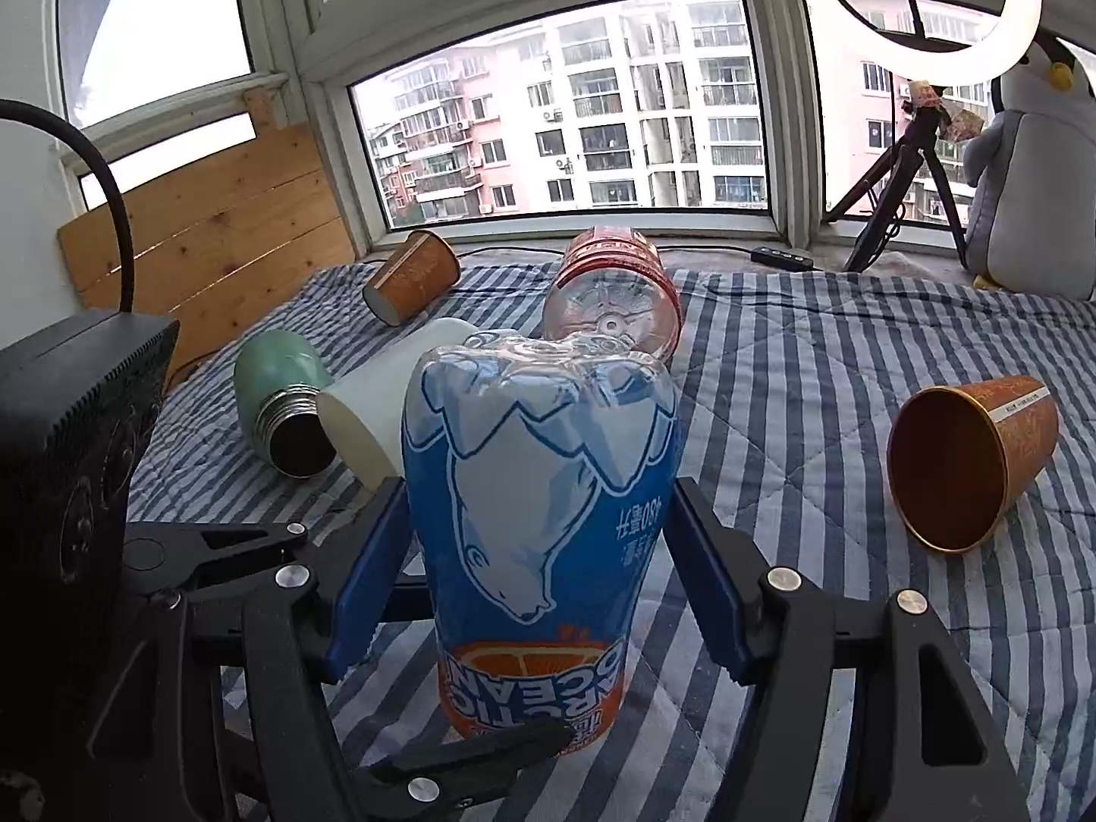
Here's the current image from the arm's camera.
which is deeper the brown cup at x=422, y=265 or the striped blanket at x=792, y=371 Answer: The brown cup.
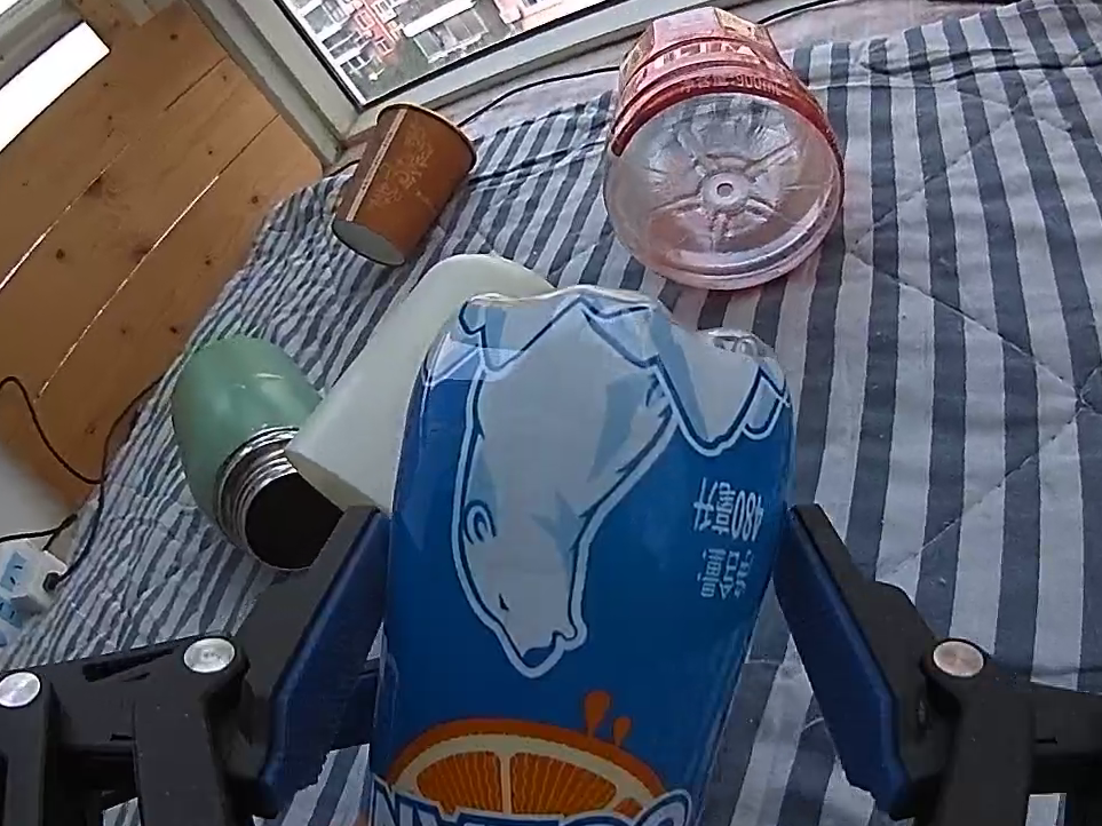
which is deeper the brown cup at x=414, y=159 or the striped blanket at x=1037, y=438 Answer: The brown cup.
